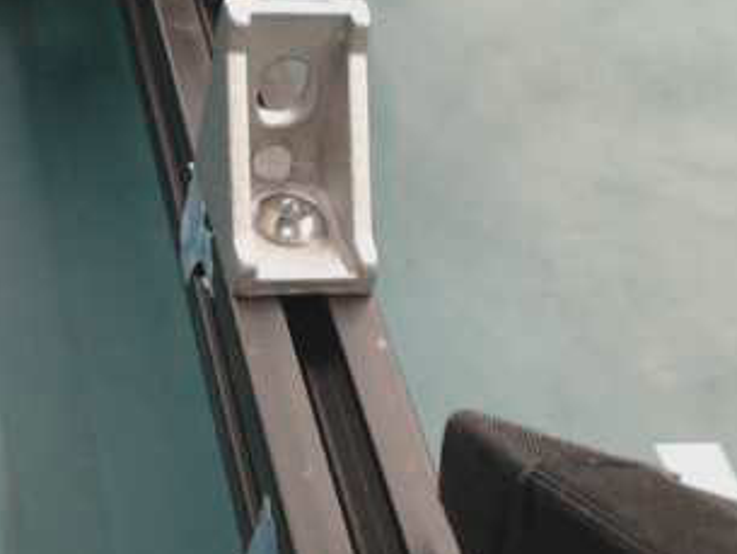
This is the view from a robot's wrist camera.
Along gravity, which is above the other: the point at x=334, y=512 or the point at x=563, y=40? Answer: the point at x=334, y=512
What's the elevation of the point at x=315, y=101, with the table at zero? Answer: 5.0 cm
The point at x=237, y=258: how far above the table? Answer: 4.0 cm
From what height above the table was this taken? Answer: 16.4 cm
